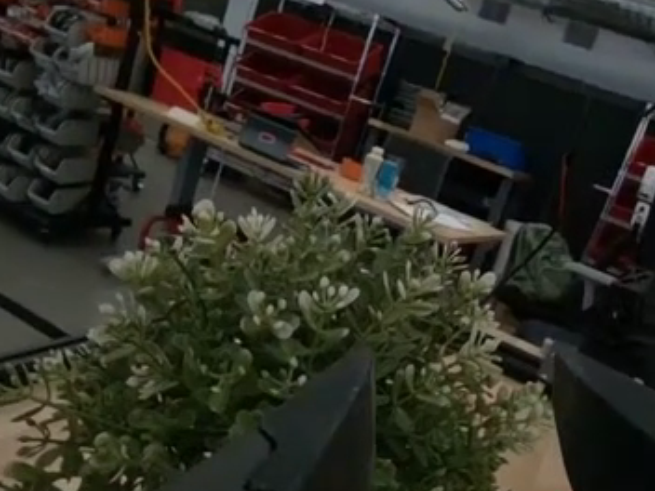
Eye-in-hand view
- end effector tip to the plant @ (276, 348) distance: 3.7 inches.
